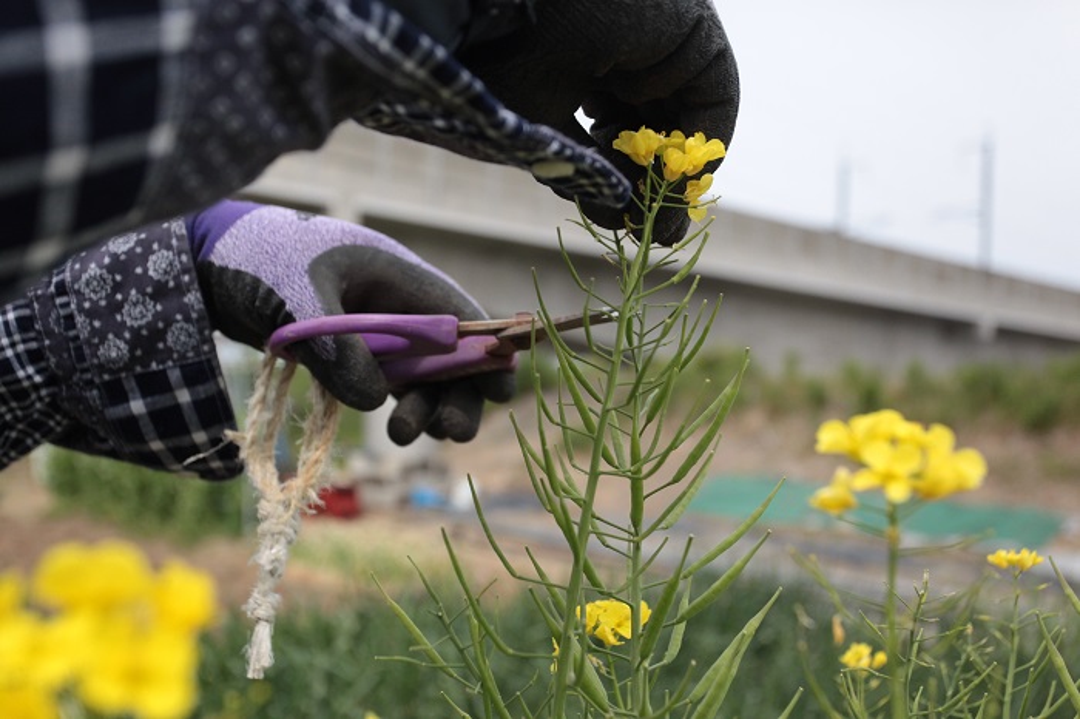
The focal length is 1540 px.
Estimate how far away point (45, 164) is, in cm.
43.6
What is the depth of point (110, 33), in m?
0.438
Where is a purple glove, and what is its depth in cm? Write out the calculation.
Pixel: (335, 283)
Edge pixels: (193, 215), (505, 400)
Size in the image = sqrt((505 - 193)**2 + (400 - 215)**2) = 363 px
Actual size ~ 17.2 cm
Distance = focal length * actual size / size in the image = 1540 * 17.2 / 363 = 73.0 cm
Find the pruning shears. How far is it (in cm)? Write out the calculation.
Pixel: (434, 341)
Edge pixels: (267, 344), (613, 320)
Size in the image = sqrt((613 - 267)**2 + (344 - 320)**2) = 347 px
Actual size ~ 16.1 cm
Distance = focal length * actual size / size in the image = 1540 * 16.1 / 347 = 71.5 cm
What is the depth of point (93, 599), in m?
0.351
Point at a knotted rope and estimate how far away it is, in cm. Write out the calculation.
Pixel: (278, 492)
Edge pixels: (259, 678), (293, 363)
Size in the image = sqrt((293 - 259)**2 + (678 - 363)**2) = 317 px
Actual size ~ 13.6 cm
Distance = focal length * actual size / size in the image = 1540 * 13.6 / 317 = 66.1 cm
